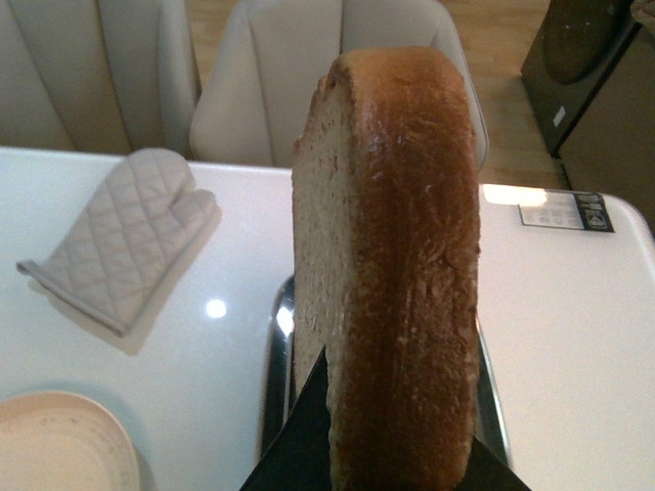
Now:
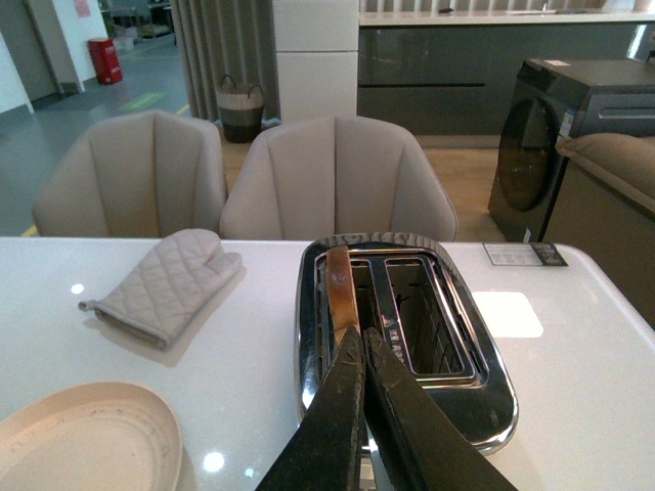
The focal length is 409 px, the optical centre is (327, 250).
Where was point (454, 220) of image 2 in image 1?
[484, 147]
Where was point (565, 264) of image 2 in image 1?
[611, 229]
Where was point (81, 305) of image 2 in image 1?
[19, 266]
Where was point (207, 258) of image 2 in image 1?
[171, 198]
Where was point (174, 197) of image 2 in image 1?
[134, 83]
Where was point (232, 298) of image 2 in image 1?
[204, 255]
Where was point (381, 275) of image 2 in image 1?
hidden
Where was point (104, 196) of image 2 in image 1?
[45, 75]
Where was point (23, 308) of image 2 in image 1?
out of view
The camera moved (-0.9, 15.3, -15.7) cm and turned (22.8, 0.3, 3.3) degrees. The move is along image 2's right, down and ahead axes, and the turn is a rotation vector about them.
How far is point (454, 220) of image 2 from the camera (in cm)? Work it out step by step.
Same point in image 1: (484, 147)
Lens distortion: small
Without the rotation = (484, 147) rotated by (-22.8, -0.3, -3.3) degrees = (477, 304)
Disparity in y = 304 − 220 = 84 px
Pixels from centre = 304 − 250 = 54 px
Depth = (focal length × move down − pixels from centre × move ahead) / disparity = (409 × 15.3 − 54 × (-15.7)) / 84 = (6257.7 − (-847.8)) / 84 = 7105.5 / 84 = 84.6 cm
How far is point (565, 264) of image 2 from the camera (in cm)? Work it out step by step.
Same point in image 1: (611, 229)
Lens distortion: small
Without the rotation = (611, 229) rotated by (-22.8, -0.3, -3.3) degrees = (626, 380)
Disparity in y = 380 − 264 = 116 px
Pixels from centre = 380 − 250 = 130 px
Depth = (focal length × move down − pixels from centre × move ahead) / disparity = (409 × 15.3 − 130 × (-15.7)) / 116 = (6257.7 − (-2041)) / 116 = 8298.7 / 116 = 71.5 cm
